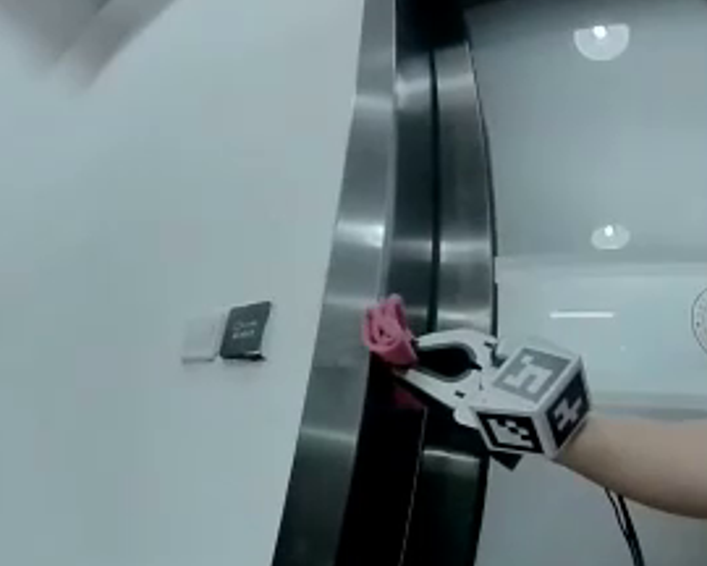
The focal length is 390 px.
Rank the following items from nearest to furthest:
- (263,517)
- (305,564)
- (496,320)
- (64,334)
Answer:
(305,564)
(263,517)
(496,320)
(64,334)

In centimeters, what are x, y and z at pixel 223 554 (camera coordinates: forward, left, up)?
(39.2, 15.0, -33.3)

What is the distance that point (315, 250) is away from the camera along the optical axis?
59.6 centimetres

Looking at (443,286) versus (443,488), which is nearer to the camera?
(443,488)

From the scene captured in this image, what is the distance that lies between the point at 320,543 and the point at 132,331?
60.0 centimetres

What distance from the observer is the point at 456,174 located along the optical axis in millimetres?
817

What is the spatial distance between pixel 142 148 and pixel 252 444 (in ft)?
3.55

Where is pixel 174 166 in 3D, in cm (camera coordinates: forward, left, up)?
(98.3, 43.8, 32.2)

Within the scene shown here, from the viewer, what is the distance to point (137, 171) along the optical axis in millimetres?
1097

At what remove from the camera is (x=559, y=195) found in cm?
69.0

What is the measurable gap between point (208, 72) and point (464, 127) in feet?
2.74

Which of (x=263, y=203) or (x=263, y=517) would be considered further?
(x=263, y=203)

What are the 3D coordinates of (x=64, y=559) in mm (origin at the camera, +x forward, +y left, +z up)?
(486, 542, -504)

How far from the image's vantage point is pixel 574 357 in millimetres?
317

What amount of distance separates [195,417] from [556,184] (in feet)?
2.32

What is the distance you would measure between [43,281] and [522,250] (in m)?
1.34

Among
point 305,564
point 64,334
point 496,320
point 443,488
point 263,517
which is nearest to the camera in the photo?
point 305,564

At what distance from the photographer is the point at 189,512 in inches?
17.50

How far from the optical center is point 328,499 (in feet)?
1.14

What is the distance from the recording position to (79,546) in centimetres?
49.0

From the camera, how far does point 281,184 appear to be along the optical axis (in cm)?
71.6

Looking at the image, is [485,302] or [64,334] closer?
[485,302]

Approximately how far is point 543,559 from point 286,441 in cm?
36.8
